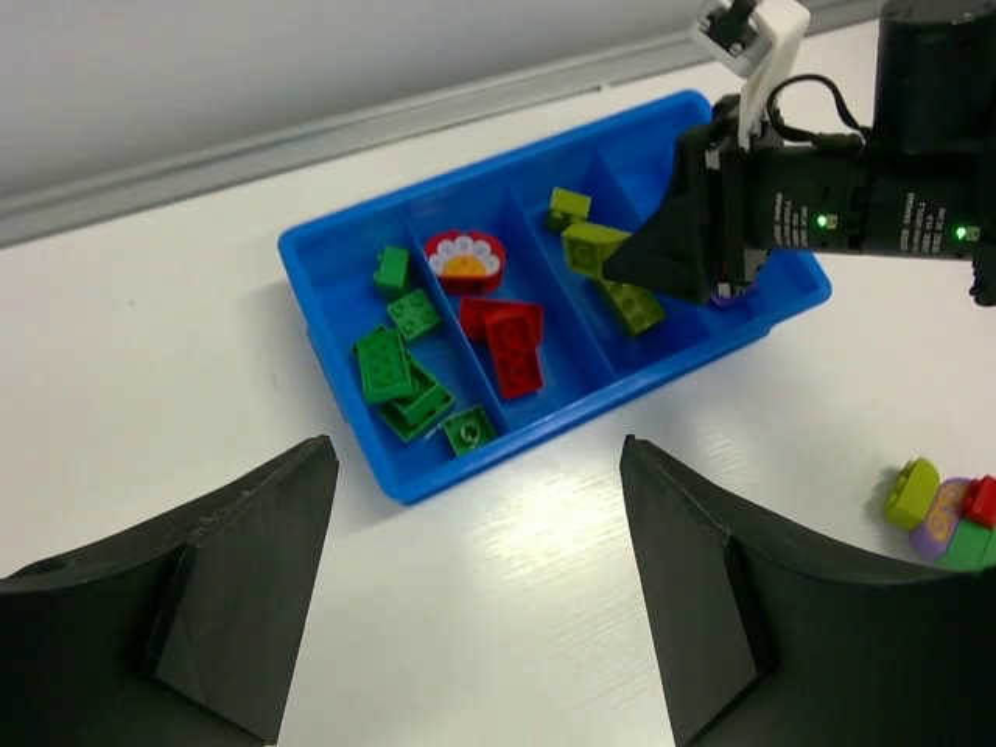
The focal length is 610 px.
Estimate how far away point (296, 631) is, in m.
0.123
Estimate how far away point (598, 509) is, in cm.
45.3
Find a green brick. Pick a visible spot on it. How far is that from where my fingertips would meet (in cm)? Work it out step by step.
Where the fingertips would meet: at (476, 450), depth ≈ 14.9 cm
Green brick: at (568, 206), depth ≈ 49.1 cm
Ahead = object depth - fingertip depth = 49.1 - 14.9 = 34.2 cm
Right of the fingertips ≈ 5.9 cm
Down from the fingertips ≈ -15.4 cm
Distance = √(ahead² + right² + down²) = √(34.2² + 5.9² + (-15.4)²) = 38.0 cm
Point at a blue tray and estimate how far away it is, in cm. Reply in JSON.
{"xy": [613, 159], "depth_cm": 50.5}
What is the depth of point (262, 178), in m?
0.512
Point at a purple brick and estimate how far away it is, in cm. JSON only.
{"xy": [931, 537], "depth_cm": 43.5}
